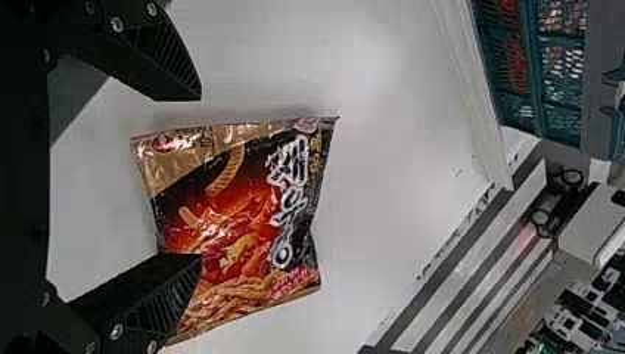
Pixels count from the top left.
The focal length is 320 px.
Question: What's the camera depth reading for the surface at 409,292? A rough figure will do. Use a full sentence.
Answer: The distance between the lens and the surface at 409,292 is 2543 millimeters.

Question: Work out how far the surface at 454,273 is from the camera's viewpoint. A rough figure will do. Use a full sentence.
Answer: From the look of it, the surface at 454,273 is 2948 millimeters from the camera.

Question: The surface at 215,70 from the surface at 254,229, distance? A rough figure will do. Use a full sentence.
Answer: The distance from the surface at 215,70 to the surface at 254,229 is 134 millimeters.

